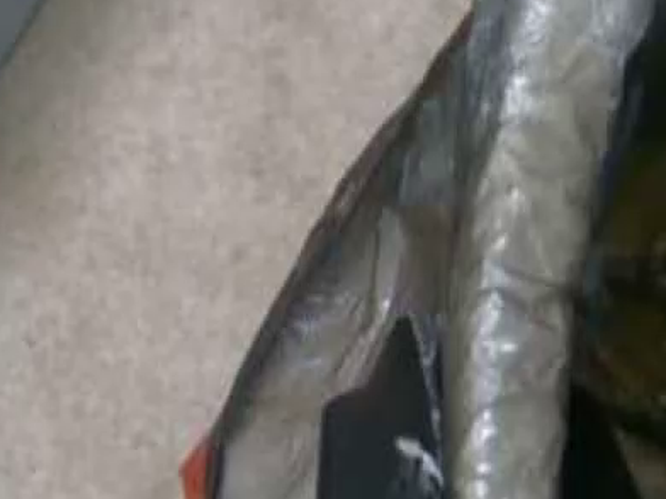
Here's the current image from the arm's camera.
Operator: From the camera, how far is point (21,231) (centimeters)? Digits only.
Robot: 55.1
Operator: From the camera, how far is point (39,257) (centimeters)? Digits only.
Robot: 54.1
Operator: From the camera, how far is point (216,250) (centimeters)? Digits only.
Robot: 53.7
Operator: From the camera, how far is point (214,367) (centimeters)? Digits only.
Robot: 49.7
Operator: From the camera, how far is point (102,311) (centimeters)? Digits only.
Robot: 51.9
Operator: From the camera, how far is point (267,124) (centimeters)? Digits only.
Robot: 58.5
